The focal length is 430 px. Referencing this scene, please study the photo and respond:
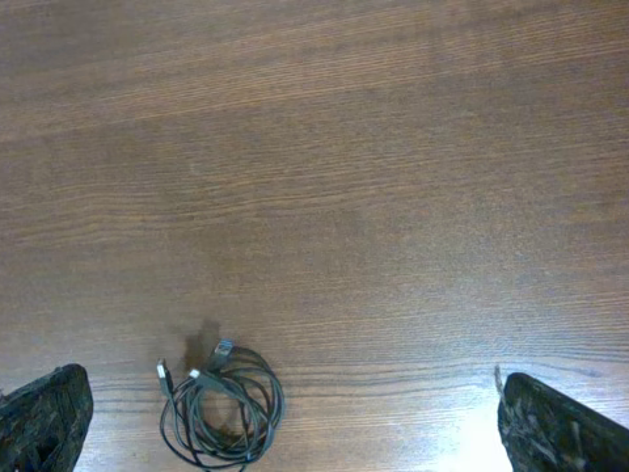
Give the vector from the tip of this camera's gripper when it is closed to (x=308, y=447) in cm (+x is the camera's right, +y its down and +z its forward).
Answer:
(-0.2, 15.7, 28.9)

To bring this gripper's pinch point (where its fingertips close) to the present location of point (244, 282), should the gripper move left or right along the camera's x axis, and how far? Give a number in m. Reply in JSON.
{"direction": "left", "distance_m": 0.060}

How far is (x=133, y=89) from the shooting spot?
1.277 ft

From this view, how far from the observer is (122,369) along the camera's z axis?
391mm

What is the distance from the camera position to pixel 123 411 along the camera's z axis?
0.391 meters

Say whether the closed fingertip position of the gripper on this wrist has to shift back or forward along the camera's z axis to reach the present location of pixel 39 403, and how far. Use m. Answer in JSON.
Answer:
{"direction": "back", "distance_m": 0.020}

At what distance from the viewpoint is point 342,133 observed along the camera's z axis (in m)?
0.382

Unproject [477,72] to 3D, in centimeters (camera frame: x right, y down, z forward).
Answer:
(14.3, -14.4, 37.7)

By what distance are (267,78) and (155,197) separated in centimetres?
15.1

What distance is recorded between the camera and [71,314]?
392mm

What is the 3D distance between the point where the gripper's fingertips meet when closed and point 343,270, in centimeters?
28.9

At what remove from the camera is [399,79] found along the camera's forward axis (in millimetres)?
380

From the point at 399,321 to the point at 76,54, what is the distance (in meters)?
0.390

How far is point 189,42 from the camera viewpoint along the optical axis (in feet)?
1.270

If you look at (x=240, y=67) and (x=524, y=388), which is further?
(x=240, y=67)

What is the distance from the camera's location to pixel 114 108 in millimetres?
390

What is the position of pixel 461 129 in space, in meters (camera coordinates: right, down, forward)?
(0.129, -0.094, 0.378)

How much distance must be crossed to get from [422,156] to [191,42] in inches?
9.27

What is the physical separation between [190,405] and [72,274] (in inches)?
6.52

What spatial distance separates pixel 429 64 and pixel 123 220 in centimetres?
31.2

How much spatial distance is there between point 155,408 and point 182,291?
0.113m

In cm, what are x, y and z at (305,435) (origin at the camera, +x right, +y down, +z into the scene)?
(-0.8, 18.1, 38.4)

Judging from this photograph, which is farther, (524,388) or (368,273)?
(368,273)

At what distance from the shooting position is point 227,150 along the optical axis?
386 mm

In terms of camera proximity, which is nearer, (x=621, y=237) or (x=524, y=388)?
(x=524, y=388)
